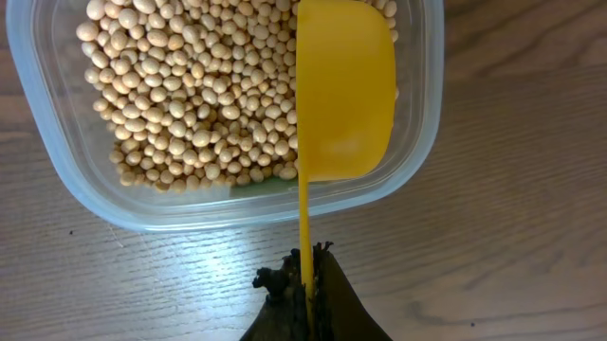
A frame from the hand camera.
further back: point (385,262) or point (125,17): point (385,262)
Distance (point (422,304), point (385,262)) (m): 0.060
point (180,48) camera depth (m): 0.134
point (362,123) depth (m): 0.108
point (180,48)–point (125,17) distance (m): 0.023
